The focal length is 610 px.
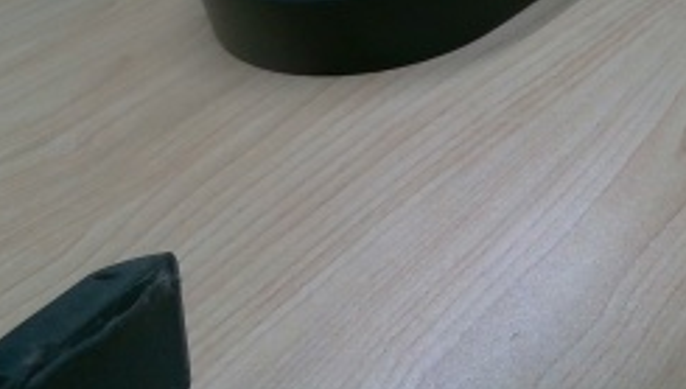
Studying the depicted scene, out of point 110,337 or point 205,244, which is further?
point 205,244

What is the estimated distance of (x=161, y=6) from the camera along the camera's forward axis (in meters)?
0.32

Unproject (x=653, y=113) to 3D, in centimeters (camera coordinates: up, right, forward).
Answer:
(2.7, 10.1, 19.0)

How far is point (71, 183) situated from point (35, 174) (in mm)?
18

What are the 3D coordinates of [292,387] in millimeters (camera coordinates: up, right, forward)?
(-47, -12, 146)

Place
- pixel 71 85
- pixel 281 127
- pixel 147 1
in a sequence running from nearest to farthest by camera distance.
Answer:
1. pixel 281 127
2. pixel 71 85
3. pixel 147 1

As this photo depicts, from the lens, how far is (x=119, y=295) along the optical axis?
0.08m

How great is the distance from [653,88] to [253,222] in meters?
0.14

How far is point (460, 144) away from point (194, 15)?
164 millimetres

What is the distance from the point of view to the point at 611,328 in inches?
5.45

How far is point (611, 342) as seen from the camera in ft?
0.45

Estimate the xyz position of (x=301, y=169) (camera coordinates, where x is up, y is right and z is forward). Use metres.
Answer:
(0.008, -0.013, 0.206)

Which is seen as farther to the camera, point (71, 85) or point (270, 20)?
point (71, 85)

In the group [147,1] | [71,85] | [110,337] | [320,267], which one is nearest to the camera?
[110,337]

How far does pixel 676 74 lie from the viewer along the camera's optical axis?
20.3 cm

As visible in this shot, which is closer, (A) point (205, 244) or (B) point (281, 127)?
(A) point (205, 244)

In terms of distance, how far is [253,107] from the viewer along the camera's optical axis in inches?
9.34

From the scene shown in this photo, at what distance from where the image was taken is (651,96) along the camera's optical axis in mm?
197

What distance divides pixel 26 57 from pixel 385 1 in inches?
7.13

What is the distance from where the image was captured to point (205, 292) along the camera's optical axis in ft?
0.57

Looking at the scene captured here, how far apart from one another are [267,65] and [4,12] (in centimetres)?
18.0

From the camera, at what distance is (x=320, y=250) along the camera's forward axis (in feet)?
0.58

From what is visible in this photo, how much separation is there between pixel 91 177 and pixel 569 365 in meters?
0.17
